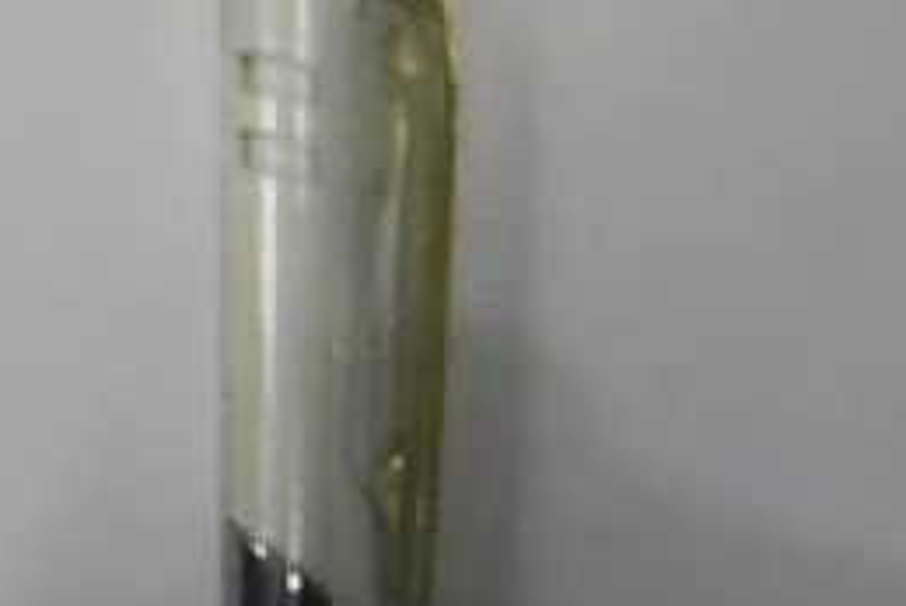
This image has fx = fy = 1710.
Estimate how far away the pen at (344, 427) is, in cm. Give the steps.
Physical span: about 1.5 cm
Endpoints: (222, 426), (439, 429)
Apparent span = sqrt((439 - 222)^2 + (429 - 426)^2) = 217 px
Distance = focal length * physical span / apparent span = 1710 * 1.5 / 217 = 11.8 cm
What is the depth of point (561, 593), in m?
0.123
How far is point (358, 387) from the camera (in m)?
0.115
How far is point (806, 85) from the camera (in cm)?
11.9
